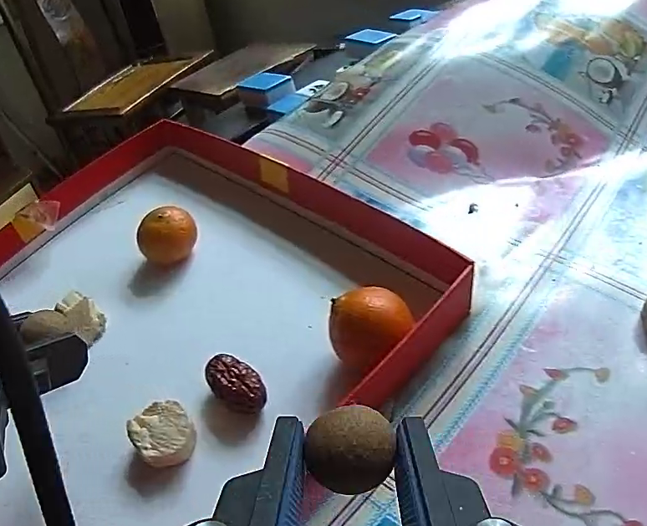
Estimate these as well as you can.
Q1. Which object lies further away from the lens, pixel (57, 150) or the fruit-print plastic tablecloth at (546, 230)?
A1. pixel (57, 150)

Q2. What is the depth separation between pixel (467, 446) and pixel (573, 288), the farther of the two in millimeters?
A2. 48

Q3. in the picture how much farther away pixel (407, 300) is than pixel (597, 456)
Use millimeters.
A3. 72

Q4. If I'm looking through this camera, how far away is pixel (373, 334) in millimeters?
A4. 195

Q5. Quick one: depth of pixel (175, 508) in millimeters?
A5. 180

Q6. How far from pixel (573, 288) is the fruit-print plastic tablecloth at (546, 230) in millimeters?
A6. 46

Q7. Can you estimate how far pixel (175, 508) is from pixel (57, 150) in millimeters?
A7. 1964

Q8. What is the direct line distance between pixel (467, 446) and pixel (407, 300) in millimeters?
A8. 79

